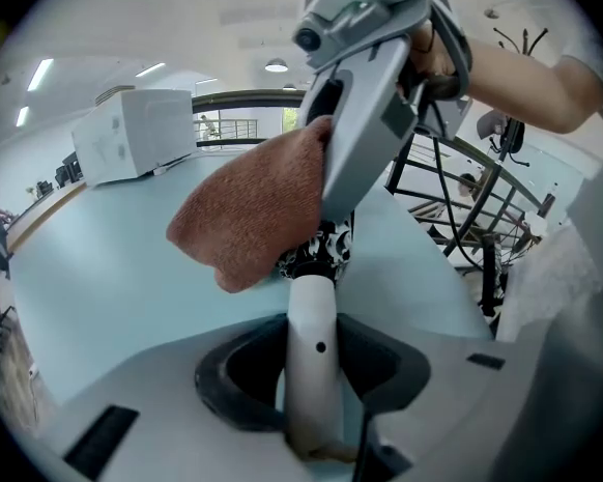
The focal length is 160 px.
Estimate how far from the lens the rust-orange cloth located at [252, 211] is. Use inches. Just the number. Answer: 3.0
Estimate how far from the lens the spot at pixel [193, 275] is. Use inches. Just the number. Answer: 5.4
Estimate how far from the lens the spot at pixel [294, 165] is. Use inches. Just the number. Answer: 2.8
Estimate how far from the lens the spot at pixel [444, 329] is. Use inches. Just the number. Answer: 4.0
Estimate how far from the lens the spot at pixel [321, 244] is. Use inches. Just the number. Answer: 4.3
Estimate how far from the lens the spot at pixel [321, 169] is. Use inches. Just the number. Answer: 2.8
